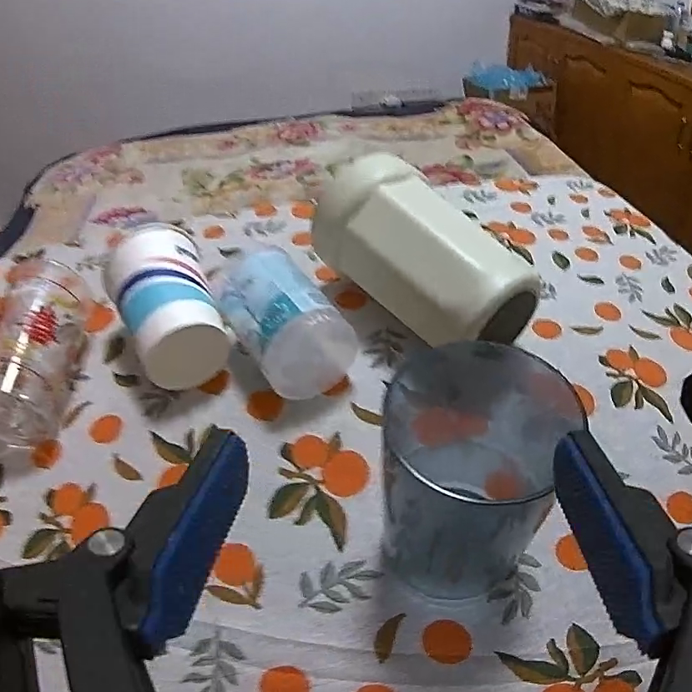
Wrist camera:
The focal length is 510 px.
Hey, quick one: is the large cream jug or the pale blue plastic cup at x=285, y=325 the smaller object in real life? Return JSON.
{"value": "pale blue plastic cup"}
In this image, would the white striped cup at x=164, y=305 be right or left of the pale blue plastic cup at x=285, y=325? Return JSON.
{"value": "left"}
The pale blue plastic cup at x=285, y=325 stays where it is. Does the large cream jug need to be moved left or right to reach it? Return JSON.
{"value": "left"}
Should the translucent blue-grey cup at x=474, y=467 be moved right or left so that it lands in the horizontal middle of the photo? Return JSON.
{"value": "left"}
To get the pale blue plastic cup at x=285, y=325 over to the translucent blue-grey cup at x=474, y=467, would it have to move closer to the camera or farther from the camera? Return JSON.
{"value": "closer"}
To be at the translucent blue-grey cup at x=474, y=467, must the large cream jug go farther from the camera or closer to it? Return JSON.
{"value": "closer"}
Which is it for the white striped cup at x=164, y=305 to reach the translucent blue-grey cup at x=474, y=467: farther from the camera, or closer to it? Return JSON.
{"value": "closer"}
